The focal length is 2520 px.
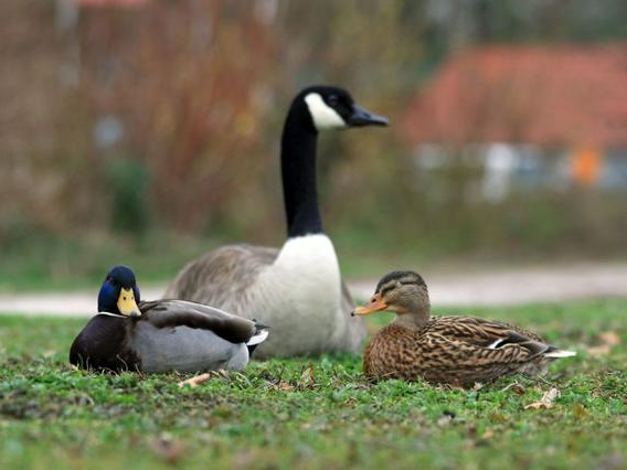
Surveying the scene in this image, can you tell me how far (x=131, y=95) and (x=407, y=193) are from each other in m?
8.87

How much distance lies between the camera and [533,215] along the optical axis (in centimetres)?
6199

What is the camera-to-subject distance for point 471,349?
16.9 m

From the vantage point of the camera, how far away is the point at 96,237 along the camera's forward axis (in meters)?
50.3

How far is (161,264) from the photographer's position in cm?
4825

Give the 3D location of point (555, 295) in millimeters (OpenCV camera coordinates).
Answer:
(4482, 1113, 46557)

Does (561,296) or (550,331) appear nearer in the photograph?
(550,331)

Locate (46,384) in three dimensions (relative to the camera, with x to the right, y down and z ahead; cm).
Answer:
(-153, 86, 1446)

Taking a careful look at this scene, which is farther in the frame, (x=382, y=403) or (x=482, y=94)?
(x=482, y=94)

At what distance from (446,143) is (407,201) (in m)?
2.01

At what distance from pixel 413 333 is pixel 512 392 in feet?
3.07

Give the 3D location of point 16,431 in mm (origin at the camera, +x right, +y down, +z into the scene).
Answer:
(-1433, 949, 12127)

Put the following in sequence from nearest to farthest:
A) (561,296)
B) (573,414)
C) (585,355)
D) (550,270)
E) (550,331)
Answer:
(573,414)
(585,355)
(550,331)
(561,296)
(550,270)

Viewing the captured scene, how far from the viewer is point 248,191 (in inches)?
2266

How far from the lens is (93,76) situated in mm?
57663

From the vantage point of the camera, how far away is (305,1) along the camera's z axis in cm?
7619

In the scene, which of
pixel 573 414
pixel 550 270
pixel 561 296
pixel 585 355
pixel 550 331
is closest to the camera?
pixel 573 414

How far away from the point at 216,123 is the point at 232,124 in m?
0.60

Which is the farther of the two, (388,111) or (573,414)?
(388,111)

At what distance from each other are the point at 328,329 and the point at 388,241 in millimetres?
39991

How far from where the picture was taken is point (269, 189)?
58.4 metres

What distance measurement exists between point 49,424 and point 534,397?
446 cm

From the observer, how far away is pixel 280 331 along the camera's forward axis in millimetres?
20235
